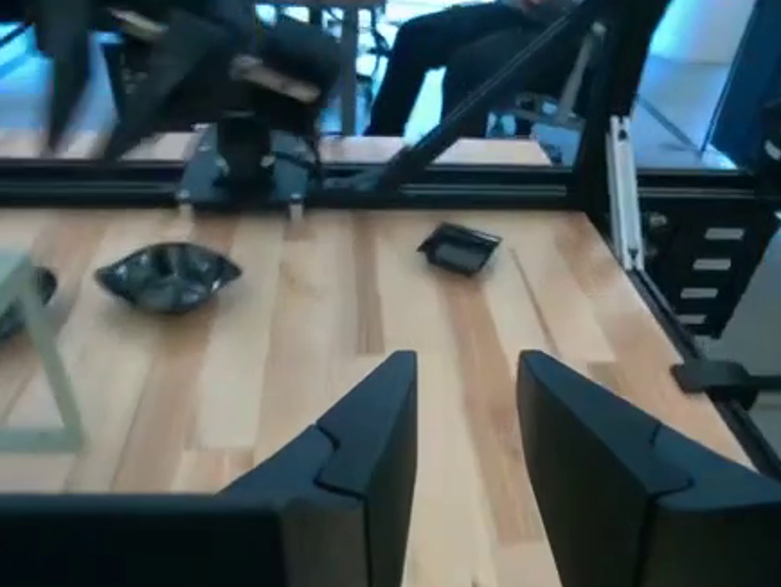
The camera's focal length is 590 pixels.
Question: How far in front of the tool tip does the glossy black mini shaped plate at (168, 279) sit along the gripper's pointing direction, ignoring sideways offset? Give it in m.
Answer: Approximately 0.335 m

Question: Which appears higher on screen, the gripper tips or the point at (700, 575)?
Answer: The gripper tips

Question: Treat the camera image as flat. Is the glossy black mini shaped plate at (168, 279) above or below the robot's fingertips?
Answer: Above

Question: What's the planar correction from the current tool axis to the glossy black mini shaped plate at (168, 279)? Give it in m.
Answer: Left: 0.209 m; down: 0.102 m

